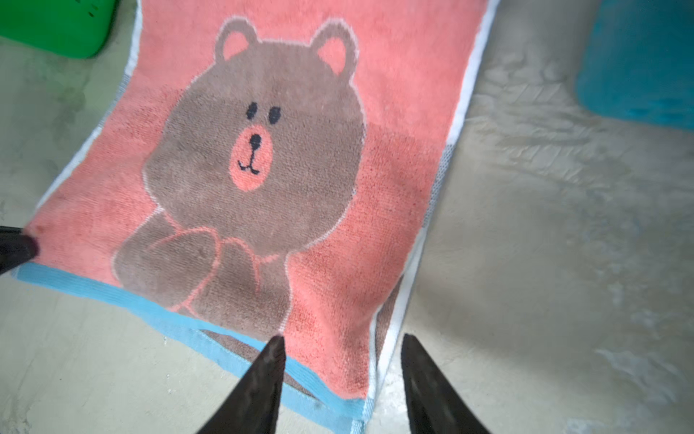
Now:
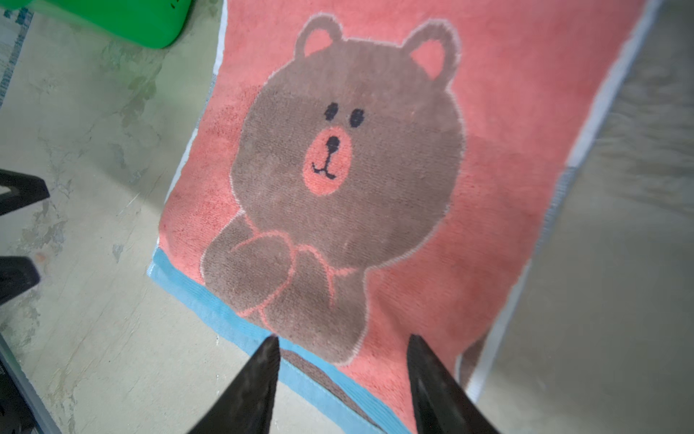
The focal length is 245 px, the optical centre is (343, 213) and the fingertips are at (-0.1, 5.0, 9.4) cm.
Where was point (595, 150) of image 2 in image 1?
[471, 128]
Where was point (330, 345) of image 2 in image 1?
[257, 327]
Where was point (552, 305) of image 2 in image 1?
[442, 265]
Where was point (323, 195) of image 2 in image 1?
[249, 190]
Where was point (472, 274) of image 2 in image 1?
[371, 247]
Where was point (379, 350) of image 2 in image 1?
[302, 325]
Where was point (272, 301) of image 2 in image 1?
[196, 296]
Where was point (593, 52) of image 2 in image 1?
[455, 43]
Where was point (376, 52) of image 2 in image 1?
[288, 52]
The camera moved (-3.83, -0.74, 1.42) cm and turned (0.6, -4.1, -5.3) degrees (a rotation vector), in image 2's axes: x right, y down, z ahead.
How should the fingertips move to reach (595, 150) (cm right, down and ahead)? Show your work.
Same point in image 1: (471, 128)
Lens distortion: small
With the camera's turn undone = (471, 128) rotated by (-0.6, 4.1, 5.3) degrees = (501, 141)
Shift in x = 501 - 595 = -94 px
Pixels from centre = 501 - 343 = 158 px
Depth = (focal length · move right - pixels from centre · move ahead) / shift = (245 · (-3.83) - 158 · 1.42) / (-94) = (-938.35 - 224.36) / (-94) = -1162.71 / (-94) = 12.4 cm
Right of the camera ≈ 12.9 cm
Down from the camera ≈ -3.0 cm
From the fingertips = (right, down, depth) - fingertips = (12.9, -3.0, 12.4) - (-0.1, 5.0, 9.4) = (13.0, -8.0, 3.0) cm
Between the fingers? no
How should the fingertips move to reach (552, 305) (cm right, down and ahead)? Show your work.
Same point in image 1: (442, 265)
Lens distortion: small
With the camera's turn undone = (442, 265) rotated by (-0.6, 4.1, 5.3) degrees = (458, 279)
Shift in x = 458 - 552 = -94 px
Pixels from centre = 458 - 343 = 115 px
Depth = (focal length · move right - pixels from centre · move ahead) / shift = (245 · (-3.83) - 115 · 1.42) / (-94) = (-938.35 - 163.3) / (-94) = -1101.65 / (-94) = 11.7 cm
Right of the camera ≈ 10.0 cm
Down from the camera ≈ 4.1 cm
From the fingertips = (right, down, depth) - fingertips = (10.0, 4.1, 11.7) - (-0.1, 5.0, 9.4) = (10.1, -0.9, 2.3) cm
Between the fingers? no
